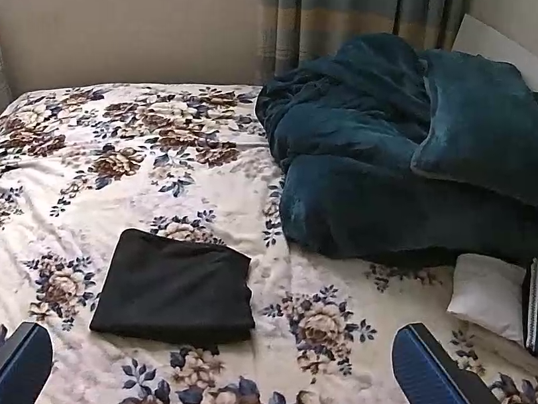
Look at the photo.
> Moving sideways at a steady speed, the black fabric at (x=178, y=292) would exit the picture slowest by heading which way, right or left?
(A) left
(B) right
(B)
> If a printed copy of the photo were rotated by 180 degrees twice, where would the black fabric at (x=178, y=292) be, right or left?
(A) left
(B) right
(A)
